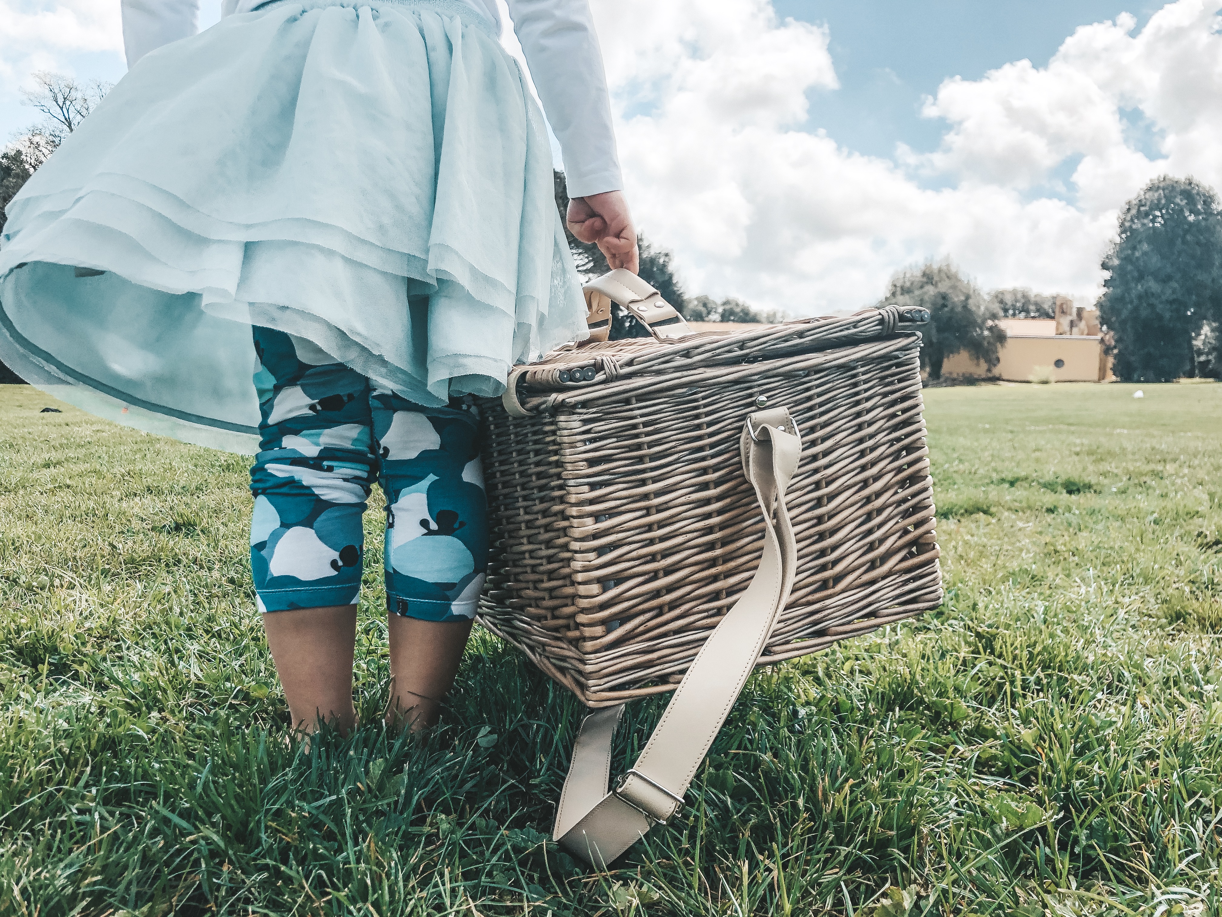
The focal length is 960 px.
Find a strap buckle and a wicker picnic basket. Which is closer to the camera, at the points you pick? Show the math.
Strap buckle: pixel (652, 783), depth ~ 75.3 cm
Wicker picnic basket: pixel (700, 525), depth ~ 84.6 cm
Compare the depths: 75.3 < 84.6
Closer: strap buckle
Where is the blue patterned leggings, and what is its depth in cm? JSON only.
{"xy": [338, 484], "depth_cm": 88.9}
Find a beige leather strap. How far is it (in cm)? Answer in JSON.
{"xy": [700, 686], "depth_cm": 78.5}
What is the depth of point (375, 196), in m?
0.80
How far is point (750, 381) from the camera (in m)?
0.86
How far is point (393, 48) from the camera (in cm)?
85.0
